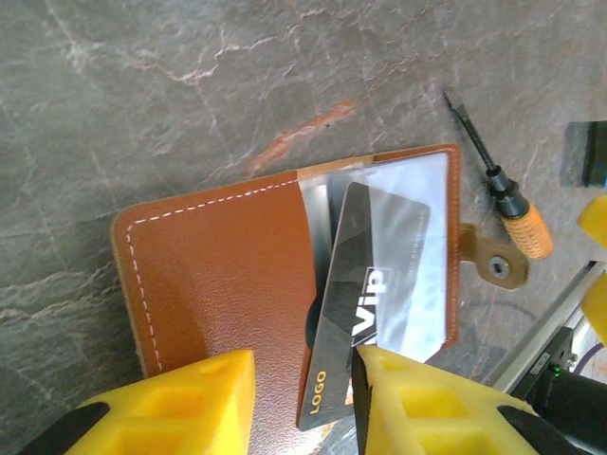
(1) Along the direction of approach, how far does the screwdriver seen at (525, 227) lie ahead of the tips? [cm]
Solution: 14.8
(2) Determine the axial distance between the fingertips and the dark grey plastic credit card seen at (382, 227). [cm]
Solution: 5.6
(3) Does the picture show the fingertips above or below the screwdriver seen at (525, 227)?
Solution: below
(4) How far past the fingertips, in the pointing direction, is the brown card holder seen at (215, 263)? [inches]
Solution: 0.4
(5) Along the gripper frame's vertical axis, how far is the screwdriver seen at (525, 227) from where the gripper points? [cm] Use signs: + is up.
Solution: -3.1
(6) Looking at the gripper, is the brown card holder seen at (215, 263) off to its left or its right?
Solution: left
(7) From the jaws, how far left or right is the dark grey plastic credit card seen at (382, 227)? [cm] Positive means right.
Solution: +2.9
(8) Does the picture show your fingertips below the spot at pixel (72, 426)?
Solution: no
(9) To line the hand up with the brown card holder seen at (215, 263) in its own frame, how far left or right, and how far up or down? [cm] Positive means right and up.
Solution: (-2.2, +2.4)
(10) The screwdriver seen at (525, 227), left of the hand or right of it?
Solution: right
